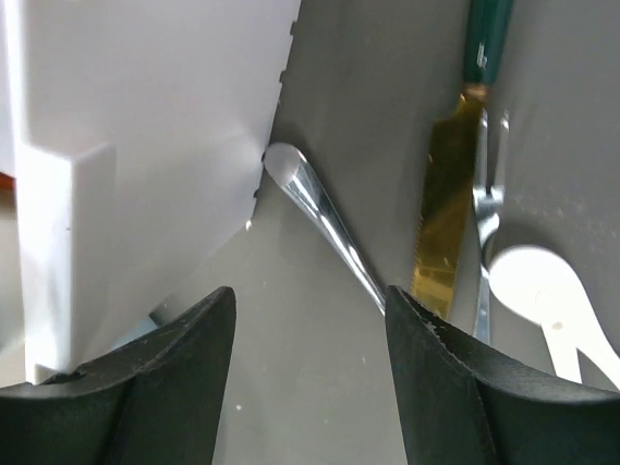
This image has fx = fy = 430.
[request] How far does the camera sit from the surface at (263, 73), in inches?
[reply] 5.2 in.
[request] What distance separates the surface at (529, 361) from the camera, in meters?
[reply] 0.160 m.
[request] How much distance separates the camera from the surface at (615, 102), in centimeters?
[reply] 12.2 cm.
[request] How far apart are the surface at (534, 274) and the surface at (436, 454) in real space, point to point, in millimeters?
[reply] 82 mm.
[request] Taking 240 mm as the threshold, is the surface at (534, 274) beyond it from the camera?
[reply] Nope.
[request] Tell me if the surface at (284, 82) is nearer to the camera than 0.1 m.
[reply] Nope.
